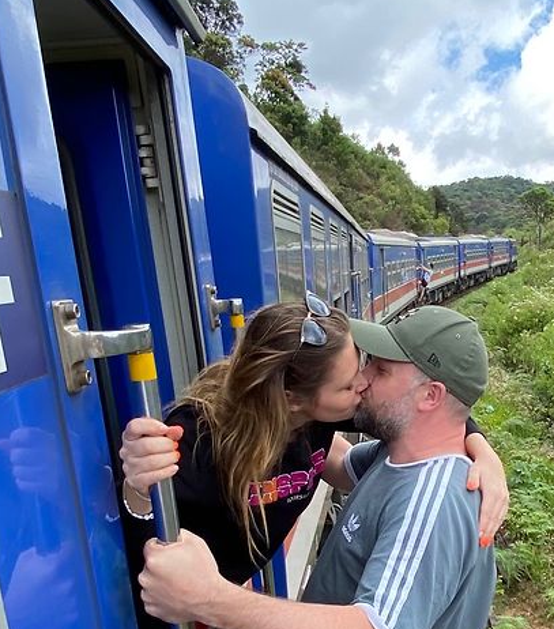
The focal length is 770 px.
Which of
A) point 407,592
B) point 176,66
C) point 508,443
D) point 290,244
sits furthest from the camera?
point 508,443

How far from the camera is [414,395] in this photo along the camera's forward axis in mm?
2000

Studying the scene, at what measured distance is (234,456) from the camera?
1.97 m

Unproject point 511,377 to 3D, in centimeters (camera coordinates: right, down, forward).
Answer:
(453, 120, 1456)

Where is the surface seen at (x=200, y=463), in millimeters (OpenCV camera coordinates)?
(-199, 398, 2041)

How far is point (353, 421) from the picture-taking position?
89.3 inches

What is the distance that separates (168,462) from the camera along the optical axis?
5.05 ft

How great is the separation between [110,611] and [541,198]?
67.0m

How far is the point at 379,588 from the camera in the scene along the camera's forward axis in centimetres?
162

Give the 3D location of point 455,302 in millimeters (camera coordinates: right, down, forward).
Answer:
(6380, -353, 27570)

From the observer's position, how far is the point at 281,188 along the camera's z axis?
16.2 feet

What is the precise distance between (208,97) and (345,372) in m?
1.94

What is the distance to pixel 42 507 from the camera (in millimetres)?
1288

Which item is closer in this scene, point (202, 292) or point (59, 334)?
point (59, 334)

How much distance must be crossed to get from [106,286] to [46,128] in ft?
3.59

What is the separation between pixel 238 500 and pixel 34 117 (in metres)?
0.98

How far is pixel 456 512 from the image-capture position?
175cm

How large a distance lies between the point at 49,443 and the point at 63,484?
0.09 m

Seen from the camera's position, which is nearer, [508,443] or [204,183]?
[204,183]

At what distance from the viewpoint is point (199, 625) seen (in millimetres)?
1918

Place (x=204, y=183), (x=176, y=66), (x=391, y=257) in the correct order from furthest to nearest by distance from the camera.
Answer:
(x=391, y=257)
(x=204, y=183)
(x=176, y=66)

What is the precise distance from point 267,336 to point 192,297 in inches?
30.8

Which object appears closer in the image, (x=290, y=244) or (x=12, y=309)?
(x=12, y=309)
